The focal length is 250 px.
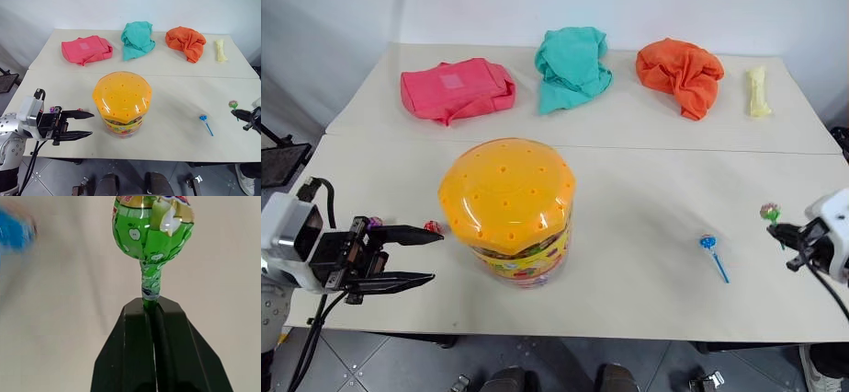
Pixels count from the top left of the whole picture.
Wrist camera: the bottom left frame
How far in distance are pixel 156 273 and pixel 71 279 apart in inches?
3.39

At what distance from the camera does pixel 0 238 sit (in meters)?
0.138

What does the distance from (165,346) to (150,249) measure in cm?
3.0

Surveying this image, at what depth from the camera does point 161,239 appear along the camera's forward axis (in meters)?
0.076

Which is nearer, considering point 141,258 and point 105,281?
point 141,258

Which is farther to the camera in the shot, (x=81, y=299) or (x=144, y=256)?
(x=81, y=299)

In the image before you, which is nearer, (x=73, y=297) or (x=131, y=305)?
(x=131, y=305)

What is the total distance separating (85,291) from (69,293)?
0.010m

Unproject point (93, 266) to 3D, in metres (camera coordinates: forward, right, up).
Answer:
(0.161, -0.024, 0.018)

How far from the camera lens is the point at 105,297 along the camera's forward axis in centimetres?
15.8

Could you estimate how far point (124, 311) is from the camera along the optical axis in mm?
83

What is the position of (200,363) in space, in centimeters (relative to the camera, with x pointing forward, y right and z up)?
(6.3, 1.8, -1.8)

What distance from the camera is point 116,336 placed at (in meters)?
0.073

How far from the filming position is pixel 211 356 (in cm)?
6.7

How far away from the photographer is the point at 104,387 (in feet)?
0.201

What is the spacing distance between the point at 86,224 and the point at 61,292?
4.9cm

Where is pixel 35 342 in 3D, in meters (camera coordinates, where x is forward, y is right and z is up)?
(0.142, -0.054, -0.027)

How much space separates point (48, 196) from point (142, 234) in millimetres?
114

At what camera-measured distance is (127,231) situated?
0.077m

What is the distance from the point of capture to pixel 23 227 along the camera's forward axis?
141 mm

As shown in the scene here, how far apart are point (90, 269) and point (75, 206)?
4.5 cm
